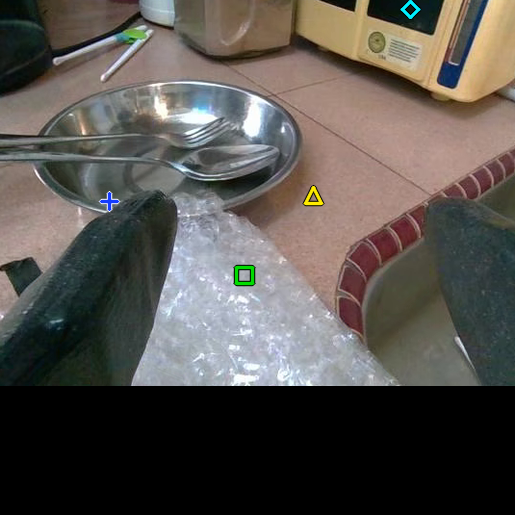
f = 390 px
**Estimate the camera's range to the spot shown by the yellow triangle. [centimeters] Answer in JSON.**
{"answer_cm": 25.7}

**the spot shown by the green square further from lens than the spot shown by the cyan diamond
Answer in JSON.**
{"answer": false}

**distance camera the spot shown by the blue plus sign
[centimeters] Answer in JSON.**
{"answer_cm": 23.8}

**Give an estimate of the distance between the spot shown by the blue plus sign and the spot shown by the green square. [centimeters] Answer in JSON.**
{"answer_cm": 13.3}

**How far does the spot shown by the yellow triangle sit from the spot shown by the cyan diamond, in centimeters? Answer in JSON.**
{"answer_cm": 19.9}

